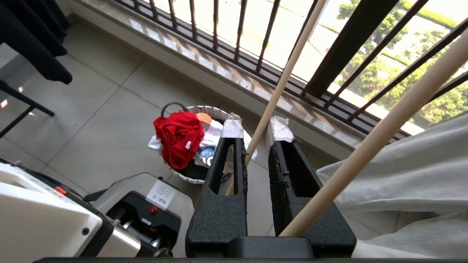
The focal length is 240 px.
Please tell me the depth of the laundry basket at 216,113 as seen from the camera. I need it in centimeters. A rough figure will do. 110 centimeters
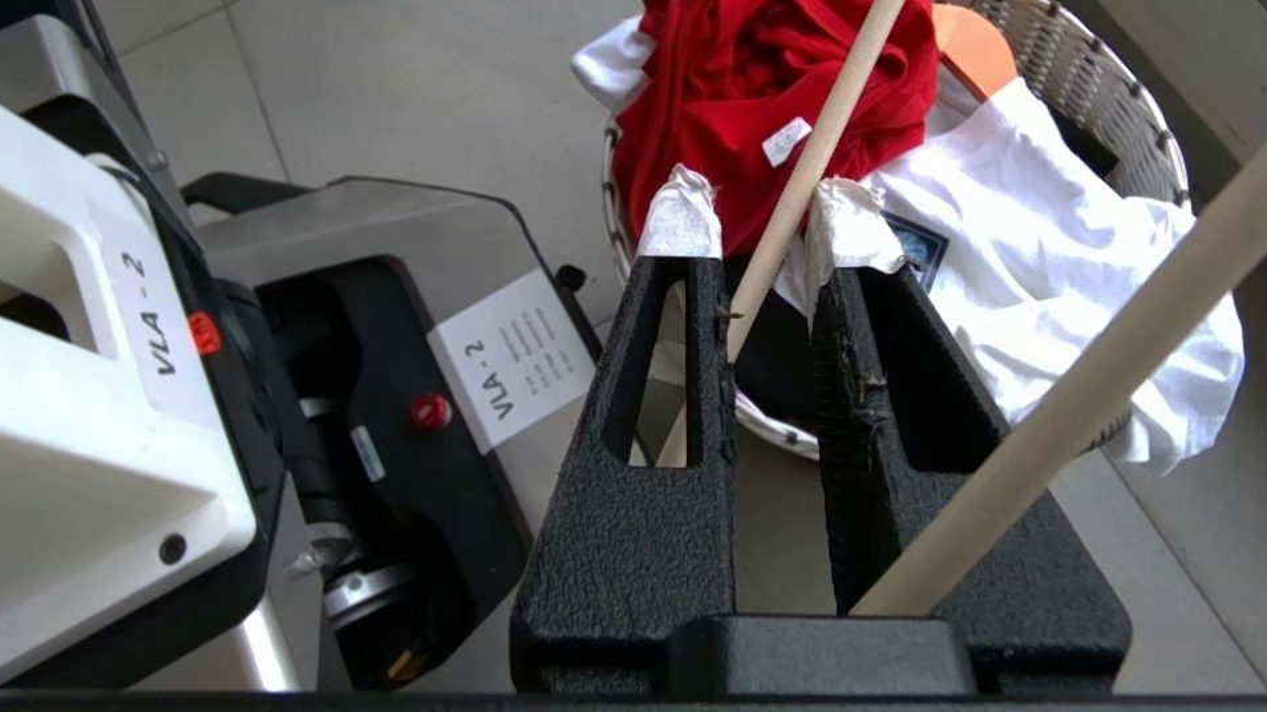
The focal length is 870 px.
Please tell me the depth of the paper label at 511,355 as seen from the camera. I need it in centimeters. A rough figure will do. 61 centimeters
